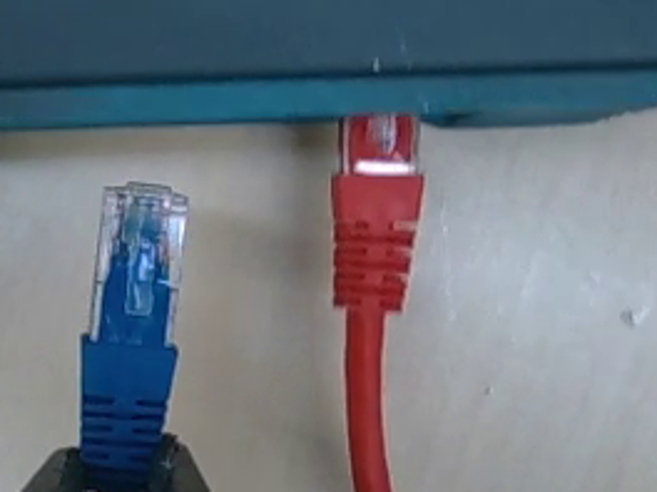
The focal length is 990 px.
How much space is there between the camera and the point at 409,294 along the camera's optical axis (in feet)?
0.651

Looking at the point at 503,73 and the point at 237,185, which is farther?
the point at 237,185

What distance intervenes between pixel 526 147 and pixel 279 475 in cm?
8.0

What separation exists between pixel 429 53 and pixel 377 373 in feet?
0.176

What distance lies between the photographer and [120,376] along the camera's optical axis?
13.7 cm

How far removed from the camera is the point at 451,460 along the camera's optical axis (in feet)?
0.656

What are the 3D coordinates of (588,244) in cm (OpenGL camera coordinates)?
(4.9, 0.0, -20.3)

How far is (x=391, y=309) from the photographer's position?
0.562ft

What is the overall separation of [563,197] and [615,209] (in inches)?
0.41

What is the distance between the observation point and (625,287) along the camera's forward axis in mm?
204

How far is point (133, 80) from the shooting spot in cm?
15.1

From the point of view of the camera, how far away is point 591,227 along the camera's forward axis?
0.665 ft

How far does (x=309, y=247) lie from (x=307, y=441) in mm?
38

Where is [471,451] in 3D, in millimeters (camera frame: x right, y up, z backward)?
(28, -41, -200)

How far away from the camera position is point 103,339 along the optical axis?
5.36 inches

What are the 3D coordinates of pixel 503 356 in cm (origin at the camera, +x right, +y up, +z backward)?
(3.4, -2.2, -20.1)

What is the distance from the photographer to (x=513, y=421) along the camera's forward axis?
202mm

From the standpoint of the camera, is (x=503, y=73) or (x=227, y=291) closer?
(x=503, y=73)

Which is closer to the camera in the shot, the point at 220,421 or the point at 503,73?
the point at 503,73

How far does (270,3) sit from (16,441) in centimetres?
9.9
